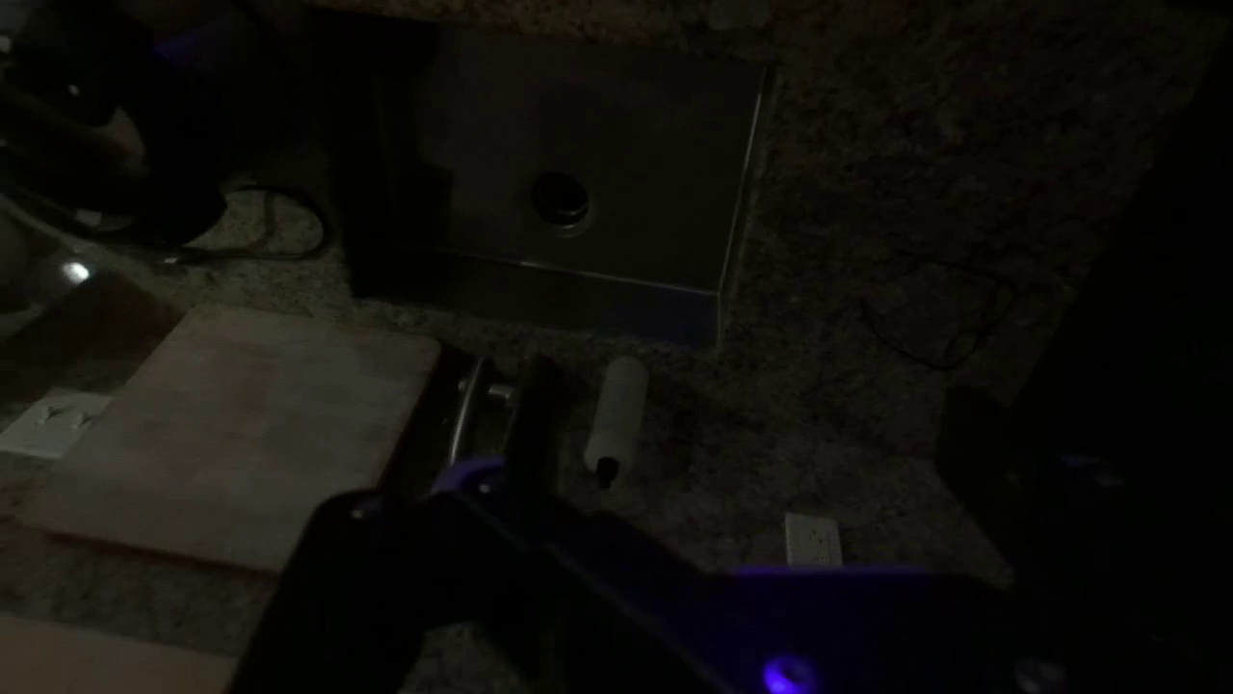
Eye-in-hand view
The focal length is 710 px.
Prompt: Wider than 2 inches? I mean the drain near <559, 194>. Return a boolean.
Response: True

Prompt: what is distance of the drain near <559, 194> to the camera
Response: It's 40.7 inches away.

